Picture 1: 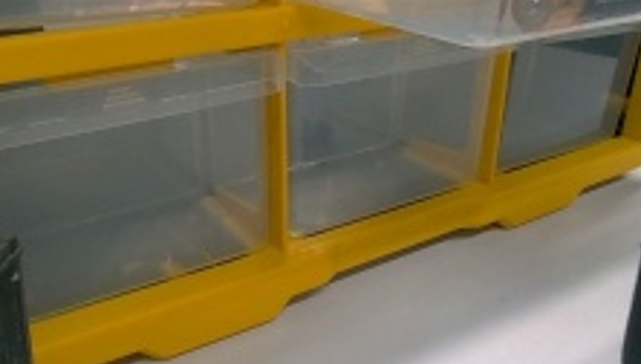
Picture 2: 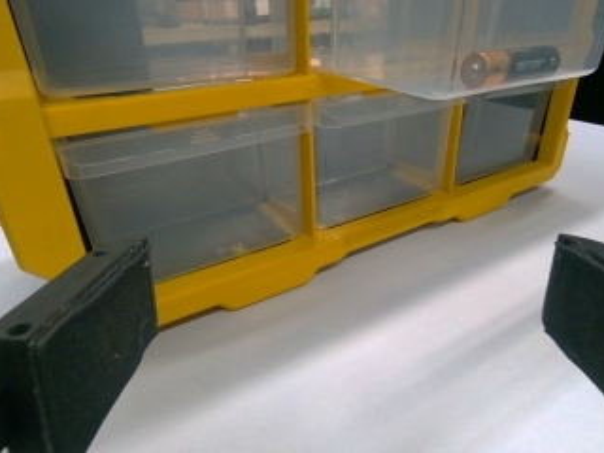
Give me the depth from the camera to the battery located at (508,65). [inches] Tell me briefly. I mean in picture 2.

About 6.6 inches from the camera.

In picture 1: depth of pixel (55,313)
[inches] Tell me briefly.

8.2 inches.

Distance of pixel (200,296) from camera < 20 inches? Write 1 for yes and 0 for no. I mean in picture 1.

1

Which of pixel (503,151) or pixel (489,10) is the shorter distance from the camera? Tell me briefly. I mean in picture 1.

Closer: pixel (489,10)

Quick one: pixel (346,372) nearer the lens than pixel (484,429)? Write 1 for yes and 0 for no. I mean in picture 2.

0

